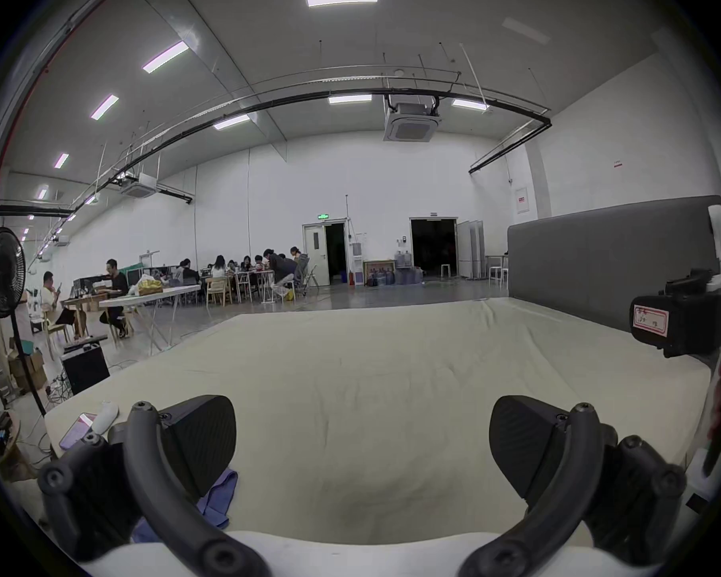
Give the depth of the spot at pixel (543, 166) relative to the camera. I need it in meters. Tell me briefly.
Answer:
Approximately 5.46m.
Between the spot at pixel (509, 246) and the spot at pixel (526, 251), which is nearer the lens? Tell me briefly.
Answer:
The spot at pixel (526, 251), it seems.
Of the two, the spot at pixel (472, 223) and the spot at pixel (264, 96), which one is farther back? Tell me briefly.
Answer:
The spot at pixel (472, 223) is the farther one.
How far away does the spot at pixel (196, 281) sit from the point where this was shot (meters)? Tell me briefly.
Answer:
Close to 4.86m.
What's the distance between the spot at pixel (264, 96) and the spot at pixel (526, 251) (meters)? Tell me briefly.
Answer:
About 6.46m, straight-line.
